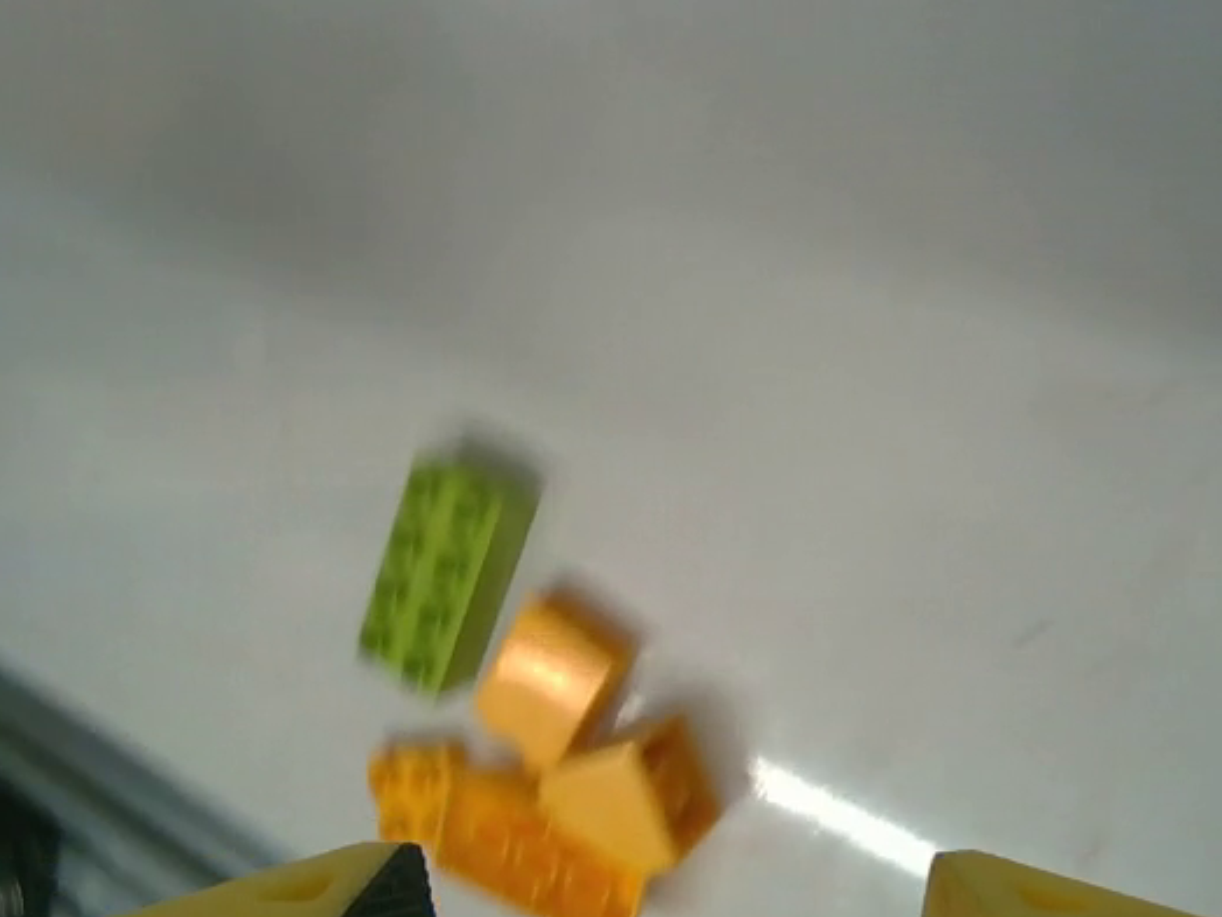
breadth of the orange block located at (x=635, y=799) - 4 centimeters
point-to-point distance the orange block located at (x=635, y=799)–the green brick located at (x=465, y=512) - 9 centimeters
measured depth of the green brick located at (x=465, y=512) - 25 centimeters
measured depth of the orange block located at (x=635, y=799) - 22 centimeters
